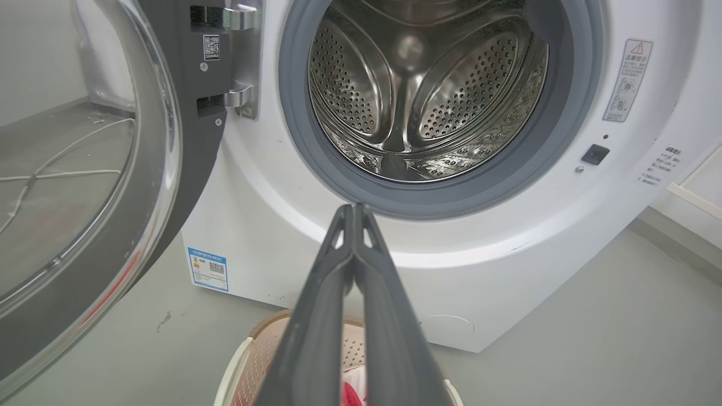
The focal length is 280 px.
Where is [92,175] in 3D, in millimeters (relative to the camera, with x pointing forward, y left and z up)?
(212, 208, 16)

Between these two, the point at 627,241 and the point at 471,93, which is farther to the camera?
the point at 627,241

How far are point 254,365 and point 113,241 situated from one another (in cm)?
29.5

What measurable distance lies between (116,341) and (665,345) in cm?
136.3

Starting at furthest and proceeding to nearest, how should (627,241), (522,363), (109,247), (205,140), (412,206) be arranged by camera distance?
(627,241), (522,363), (412,206), (205,140), (109,247)

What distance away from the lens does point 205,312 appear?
0.557m

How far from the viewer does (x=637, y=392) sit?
61.9 centimetres

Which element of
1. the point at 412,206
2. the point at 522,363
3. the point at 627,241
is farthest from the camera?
the point at 627,241

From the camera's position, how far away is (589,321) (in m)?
0.771

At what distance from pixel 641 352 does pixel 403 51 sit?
101.5 cm

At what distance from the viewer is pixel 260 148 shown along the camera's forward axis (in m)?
0.374

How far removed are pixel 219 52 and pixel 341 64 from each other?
1.522 ft

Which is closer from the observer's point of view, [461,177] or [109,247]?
[109,247]

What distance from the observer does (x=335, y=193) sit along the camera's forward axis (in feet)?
1.335

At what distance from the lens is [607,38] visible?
0.853ft

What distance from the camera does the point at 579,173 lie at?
345mm

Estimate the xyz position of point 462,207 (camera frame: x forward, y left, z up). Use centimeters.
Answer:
(39.3, -14.6, -1.7)

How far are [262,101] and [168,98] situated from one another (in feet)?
0.647

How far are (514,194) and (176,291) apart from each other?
653 mm

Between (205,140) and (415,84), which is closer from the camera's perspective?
(205,140)

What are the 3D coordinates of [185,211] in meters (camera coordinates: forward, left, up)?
(0.301, 0.188, -0.017)

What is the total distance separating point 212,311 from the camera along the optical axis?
1.836 feet

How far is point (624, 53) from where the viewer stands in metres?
0.264
